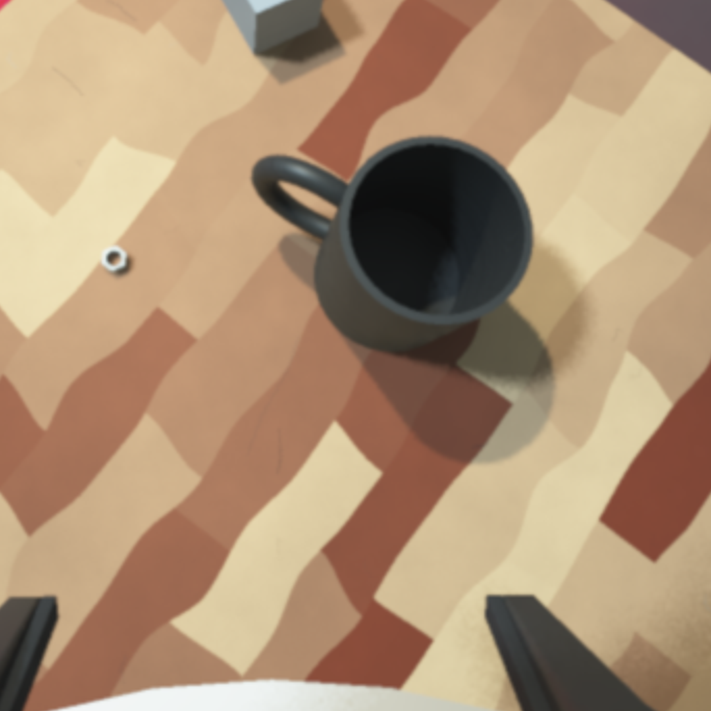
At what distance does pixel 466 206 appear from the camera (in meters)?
0.29

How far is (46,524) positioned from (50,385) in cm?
5.5

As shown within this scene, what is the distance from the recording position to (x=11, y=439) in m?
0.29

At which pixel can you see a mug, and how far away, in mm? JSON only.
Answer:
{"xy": [408, 238], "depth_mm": 325}

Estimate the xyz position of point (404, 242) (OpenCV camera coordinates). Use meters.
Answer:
(0.021, -0.051, 0.324)

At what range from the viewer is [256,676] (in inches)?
11.74

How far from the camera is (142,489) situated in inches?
11.72

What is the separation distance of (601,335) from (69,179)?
0.810ft

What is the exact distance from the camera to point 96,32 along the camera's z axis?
31.5 centimetres

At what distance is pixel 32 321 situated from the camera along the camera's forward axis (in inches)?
11.69

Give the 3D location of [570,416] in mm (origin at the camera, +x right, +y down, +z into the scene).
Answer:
(91, 25, 332)

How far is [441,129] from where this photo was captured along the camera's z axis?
1.108ft

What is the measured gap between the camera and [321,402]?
12.37 inches

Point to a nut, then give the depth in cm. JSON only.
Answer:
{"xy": [111, 252], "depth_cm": 30.3}

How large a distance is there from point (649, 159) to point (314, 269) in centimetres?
17.0
